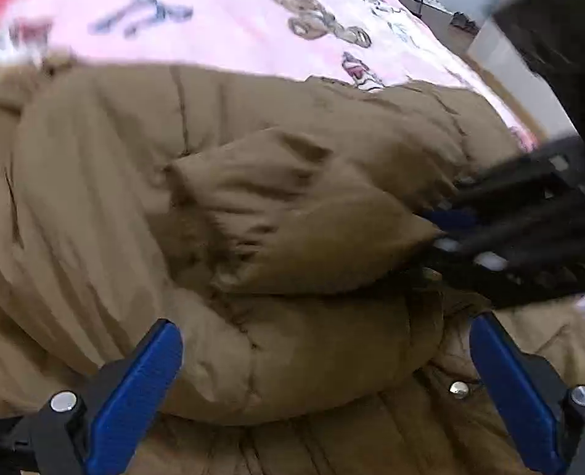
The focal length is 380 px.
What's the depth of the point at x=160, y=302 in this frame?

Roughly 146 mm

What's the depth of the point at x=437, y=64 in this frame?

Roughly 756 mm

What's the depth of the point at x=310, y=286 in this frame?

Roughly 155 mm

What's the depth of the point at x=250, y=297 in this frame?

Roughly 156 mm

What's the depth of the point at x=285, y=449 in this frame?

Roughly 172 mm

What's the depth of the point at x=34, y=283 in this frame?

Roughly 141 mm

